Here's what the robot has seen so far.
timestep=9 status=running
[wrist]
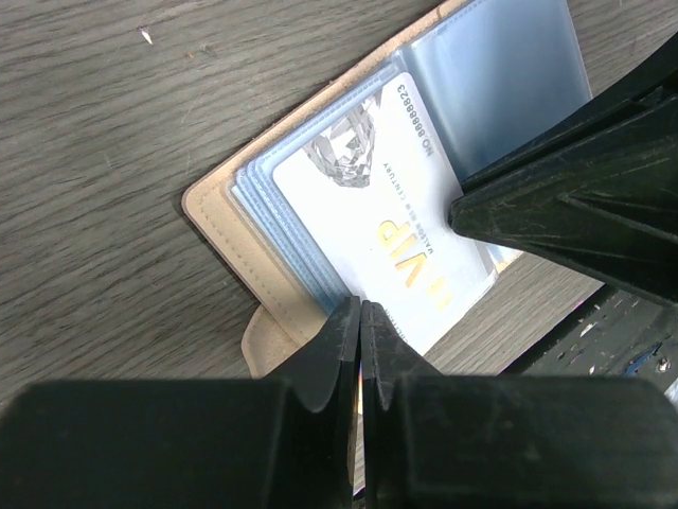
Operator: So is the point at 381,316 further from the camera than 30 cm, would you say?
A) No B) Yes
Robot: A
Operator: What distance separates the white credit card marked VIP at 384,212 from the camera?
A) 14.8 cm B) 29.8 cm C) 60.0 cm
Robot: A
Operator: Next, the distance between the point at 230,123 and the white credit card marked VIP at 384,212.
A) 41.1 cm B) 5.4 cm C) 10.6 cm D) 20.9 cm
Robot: B
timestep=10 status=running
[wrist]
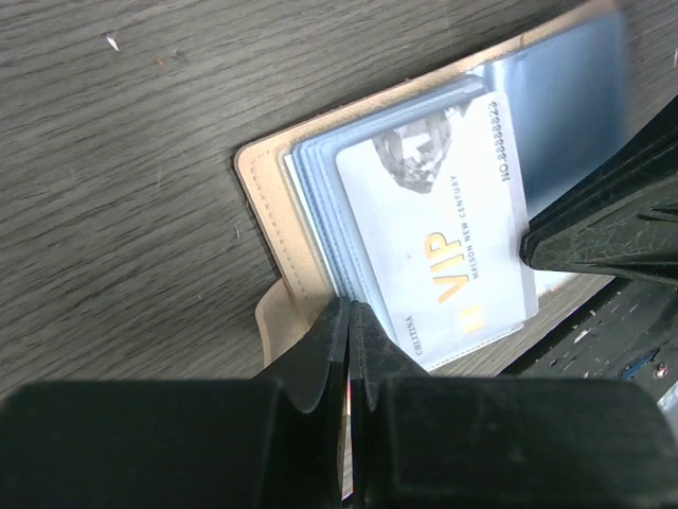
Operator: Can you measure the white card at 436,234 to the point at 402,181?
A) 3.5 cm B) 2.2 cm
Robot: B
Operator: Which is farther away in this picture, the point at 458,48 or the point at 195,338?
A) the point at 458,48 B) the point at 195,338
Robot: A
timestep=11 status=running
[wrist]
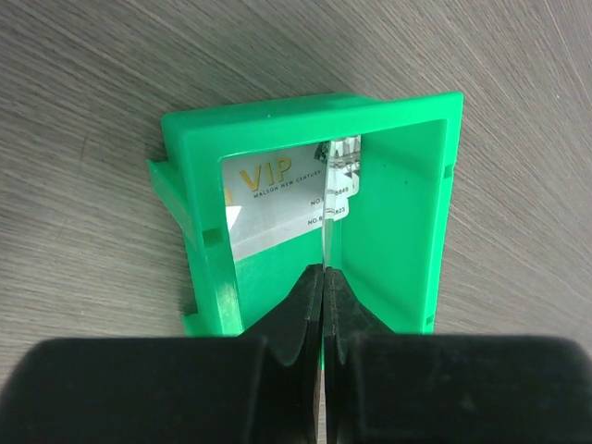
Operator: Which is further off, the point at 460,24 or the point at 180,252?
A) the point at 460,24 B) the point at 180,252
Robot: A
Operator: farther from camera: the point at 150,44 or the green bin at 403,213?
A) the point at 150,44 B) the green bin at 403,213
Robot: B
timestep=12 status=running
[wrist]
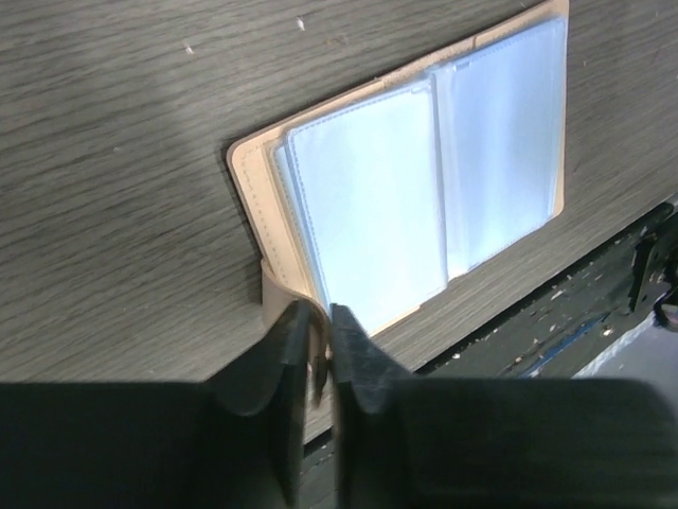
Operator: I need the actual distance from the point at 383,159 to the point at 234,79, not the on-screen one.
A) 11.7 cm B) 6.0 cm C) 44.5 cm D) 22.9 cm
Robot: B
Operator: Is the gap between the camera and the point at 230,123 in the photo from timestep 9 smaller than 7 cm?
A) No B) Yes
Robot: A
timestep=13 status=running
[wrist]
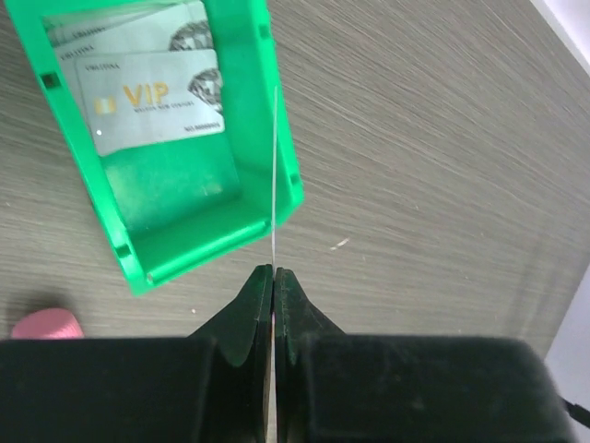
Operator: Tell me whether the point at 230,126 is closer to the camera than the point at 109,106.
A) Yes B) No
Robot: B
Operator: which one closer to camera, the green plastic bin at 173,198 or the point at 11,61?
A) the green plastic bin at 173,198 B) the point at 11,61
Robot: B
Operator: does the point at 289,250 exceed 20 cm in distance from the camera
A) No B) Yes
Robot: B
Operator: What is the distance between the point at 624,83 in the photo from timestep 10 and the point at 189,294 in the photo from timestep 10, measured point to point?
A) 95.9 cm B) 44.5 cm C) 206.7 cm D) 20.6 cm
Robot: D
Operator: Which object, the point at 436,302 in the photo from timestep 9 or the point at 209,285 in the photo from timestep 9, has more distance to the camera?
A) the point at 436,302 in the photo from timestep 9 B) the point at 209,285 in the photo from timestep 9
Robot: A
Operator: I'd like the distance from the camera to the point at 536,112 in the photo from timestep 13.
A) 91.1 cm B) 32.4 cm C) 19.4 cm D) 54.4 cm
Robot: D
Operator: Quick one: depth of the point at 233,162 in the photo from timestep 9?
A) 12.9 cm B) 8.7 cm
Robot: A
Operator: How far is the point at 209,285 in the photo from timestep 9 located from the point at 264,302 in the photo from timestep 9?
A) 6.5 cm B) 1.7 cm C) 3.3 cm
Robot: B
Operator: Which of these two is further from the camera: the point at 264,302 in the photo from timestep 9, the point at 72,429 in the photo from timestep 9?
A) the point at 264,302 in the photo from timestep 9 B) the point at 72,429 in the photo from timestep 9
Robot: A
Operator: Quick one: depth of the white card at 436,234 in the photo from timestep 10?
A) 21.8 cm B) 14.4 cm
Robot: B
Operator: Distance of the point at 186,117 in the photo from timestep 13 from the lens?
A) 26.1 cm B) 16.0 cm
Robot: A
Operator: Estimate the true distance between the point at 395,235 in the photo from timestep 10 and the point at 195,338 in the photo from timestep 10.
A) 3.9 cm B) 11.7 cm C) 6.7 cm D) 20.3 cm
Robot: C
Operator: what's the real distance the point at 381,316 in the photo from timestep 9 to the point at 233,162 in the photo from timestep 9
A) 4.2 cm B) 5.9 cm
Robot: B
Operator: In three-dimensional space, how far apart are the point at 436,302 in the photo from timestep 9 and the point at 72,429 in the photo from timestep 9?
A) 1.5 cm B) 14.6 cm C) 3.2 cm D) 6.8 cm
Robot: B
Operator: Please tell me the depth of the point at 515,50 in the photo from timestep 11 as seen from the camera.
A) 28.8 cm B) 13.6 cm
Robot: A
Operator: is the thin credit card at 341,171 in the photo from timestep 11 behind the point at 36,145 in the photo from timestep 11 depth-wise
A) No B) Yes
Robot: B
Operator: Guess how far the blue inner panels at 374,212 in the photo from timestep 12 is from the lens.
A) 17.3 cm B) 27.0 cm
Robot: A
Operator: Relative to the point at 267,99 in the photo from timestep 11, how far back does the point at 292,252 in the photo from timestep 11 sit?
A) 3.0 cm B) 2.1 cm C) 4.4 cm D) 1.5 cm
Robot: C
